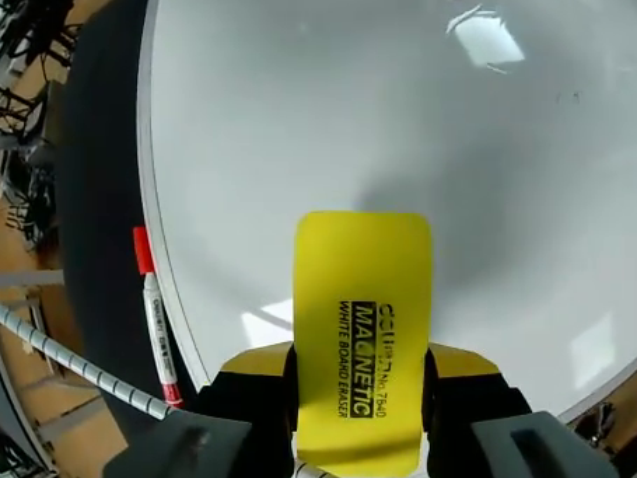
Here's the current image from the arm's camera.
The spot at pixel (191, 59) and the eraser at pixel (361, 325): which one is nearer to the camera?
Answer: eraser at pixel (361, 325)
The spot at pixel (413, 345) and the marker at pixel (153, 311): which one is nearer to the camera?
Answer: spot at pixel (413, 345)
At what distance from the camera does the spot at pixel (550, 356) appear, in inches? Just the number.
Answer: 6
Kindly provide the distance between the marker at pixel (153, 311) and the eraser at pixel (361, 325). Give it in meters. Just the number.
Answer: 0.19
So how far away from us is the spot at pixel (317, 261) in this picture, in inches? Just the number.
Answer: 4
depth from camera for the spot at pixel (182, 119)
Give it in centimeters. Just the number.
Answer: 21
